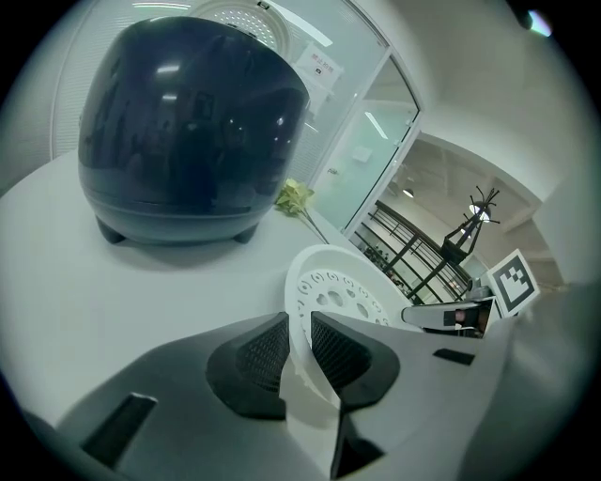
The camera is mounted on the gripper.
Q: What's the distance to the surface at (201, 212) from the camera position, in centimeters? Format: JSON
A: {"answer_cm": 10.6}
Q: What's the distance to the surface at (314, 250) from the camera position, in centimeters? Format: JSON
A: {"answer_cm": 17.3}
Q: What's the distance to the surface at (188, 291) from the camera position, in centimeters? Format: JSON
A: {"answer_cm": 11.9}
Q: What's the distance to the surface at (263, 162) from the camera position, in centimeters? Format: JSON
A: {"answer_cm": 12.3}
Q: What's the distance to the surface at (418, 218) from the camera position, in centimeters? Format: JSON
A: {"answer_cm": 394.2}
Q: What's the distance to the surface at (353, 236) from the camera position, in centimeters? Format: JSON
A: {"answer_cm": 223.2}
